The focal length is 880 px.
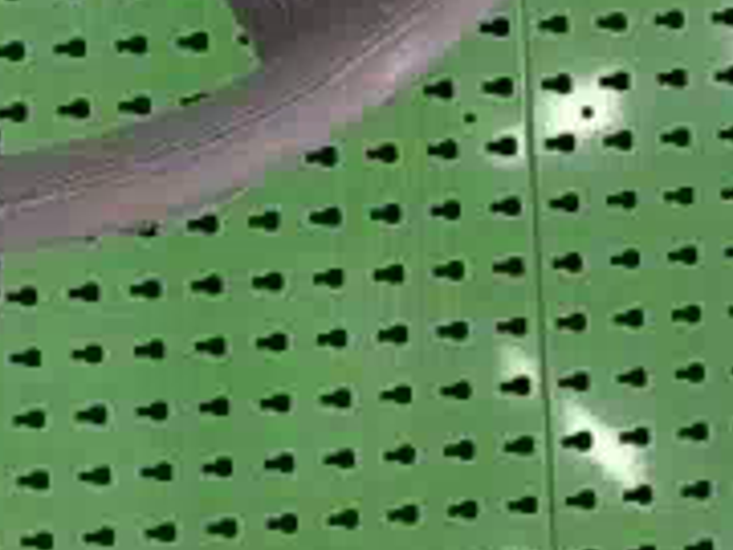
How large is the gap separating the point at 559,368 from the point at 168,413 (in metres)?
0.326

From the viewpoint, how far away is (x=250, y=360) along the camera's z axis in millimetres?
728

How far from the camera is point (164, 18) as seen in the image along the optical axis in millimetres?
704

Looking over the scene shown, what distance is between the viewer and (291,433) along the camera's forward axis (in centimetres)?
73.4

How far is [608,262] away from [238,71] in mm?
347

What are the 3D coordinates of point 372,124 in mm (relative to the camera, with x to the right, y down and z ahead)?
(5, -125, 723)

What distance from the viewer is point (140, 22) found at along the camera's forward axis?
70.3cm

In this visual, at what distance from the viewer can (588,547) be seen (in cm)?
75.5

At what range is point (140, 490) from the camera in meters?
0.729

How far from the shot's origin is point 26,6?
0.696m

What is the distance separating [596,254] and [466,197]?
0.120 meters

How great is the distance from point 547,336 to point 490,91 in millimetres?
210

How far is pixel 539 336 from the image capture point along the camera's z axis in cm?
74.3

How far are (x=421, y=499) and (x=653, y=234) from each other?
0.966 feet

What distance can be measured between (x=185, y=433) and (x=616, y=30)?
494 millimetres

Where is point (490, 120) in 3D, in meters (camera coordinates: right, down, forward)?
(0.103, -0.129, 0.728)

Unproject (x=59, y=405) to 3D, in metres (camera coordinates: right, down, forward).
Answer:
(-0.250, 0.106, 0.720)

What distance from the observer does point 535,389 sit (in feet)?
2.446
